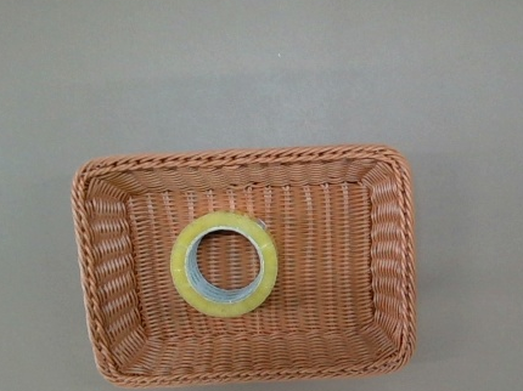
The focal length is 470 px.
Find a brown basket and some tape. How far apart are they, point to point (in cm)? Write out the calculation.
Brown basket: pixel (335, 317), depth ≈ 54.7 cm
Tape: pixel (215, 301), depth ≈ 49.8 cm
Gap in the image plane ≈ 13.0 cm
Depth gap = 54.7 − 49.8 = 4.9 cm
Distance = √(gap in the image plane² + depth gap²) = √(13.0² + 4.9²) = 13.9 cm
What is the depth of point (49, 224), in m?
0.527
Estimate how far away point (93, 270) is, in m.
0.484
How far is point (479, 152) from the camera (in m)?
0.531
